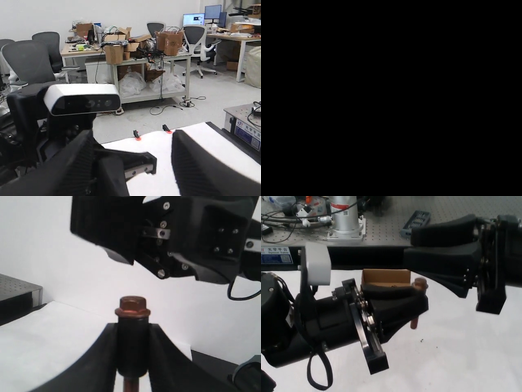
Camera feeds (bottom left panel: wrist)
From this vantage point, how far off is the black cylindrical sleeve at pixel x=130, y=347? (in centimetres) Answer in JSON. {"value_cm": 10.4}
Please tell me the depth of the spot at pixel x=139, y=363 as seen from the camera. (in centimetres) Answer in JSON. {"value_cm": 10.5}
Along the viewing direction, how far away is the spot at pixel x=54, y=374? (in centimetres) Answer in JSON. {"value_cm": 46.7}
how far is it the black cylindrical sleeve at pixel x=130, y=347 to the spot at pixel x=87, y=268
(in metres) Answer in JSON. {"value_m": 0.645}
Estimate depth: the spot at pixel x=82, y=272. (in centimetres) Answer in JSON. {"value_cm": 73.3}
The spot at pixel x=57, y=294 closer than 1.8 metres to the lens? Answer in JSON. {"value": true}
